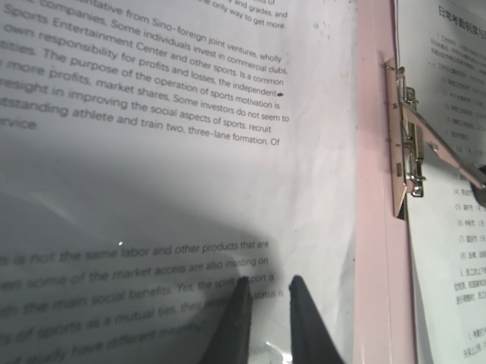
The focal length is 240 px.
1. If a second camera were placed far out along the first camera's view direction, facing back at it, which object would it see as closer, the metal clip at (408, 132) or the files at (148, 87)?
the metal clip
2. One person says the metal clip at (408, 132) is left of the files at (148, 87) in the camera view; another says right. Which word did the mistaken person use: left or right?
left
3. Suppose the files at (148, 87) stays put and the metal clip at (408, 132) gets nudged away from it. Seen from the camera, does the metal clip at (408, 132) slide left or right?
right
4. A rope from the camera is just long enough to reach the files at (148, 87). Would it reach the metal clip at (408, 132) too?
no
